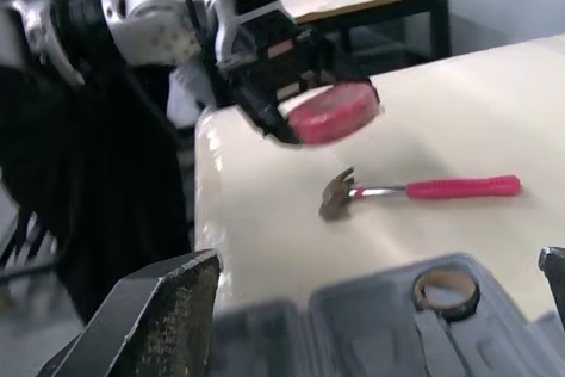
Suppose two grippers wait at opposite side edges of the image. Which one, left or right, has the shorter reach to the tape roll?
A. right B. left
A. right
If this picture were projected onto a translucent screen, which side would the tape roll be on for someone watching from behind it: right or left?
A. right B. left
B. left
